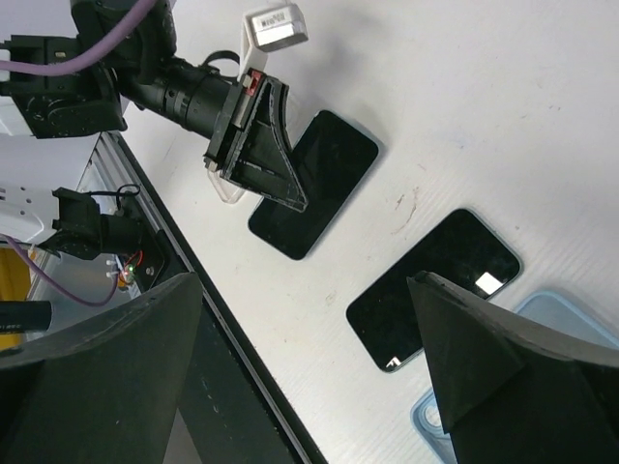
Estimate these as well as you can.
Does the ray from the fingers go within 0.05 meters of the phone at pixel <332, 157>? Write 1 for yes and 0 for no.
0
What's the approach-axis offset to the phone at pixel <332, 157> from the fingertips? Tell me briefly.
That'd be 0.228 meters.
